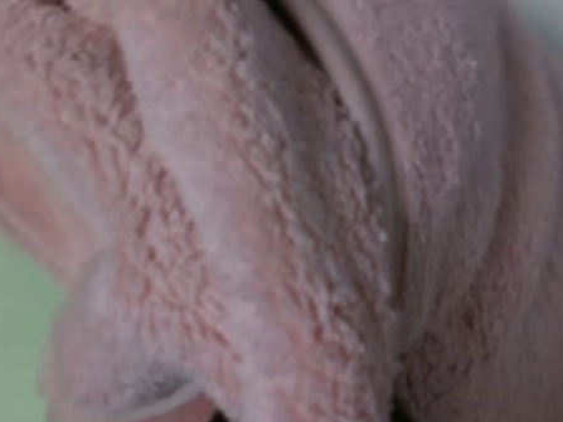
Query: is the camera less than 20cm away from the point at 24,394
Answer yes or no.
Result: no
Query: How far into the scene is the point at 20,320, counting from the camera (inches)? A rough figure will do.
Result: 12
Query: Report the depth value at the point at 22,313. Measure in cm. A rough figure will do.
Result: 32
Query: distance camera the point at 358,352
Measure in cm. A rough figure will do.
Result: 8
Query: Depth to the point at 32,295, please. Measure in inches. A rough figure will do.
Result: 12
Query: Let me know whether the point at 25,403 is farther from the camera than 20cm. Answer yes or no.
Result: yes
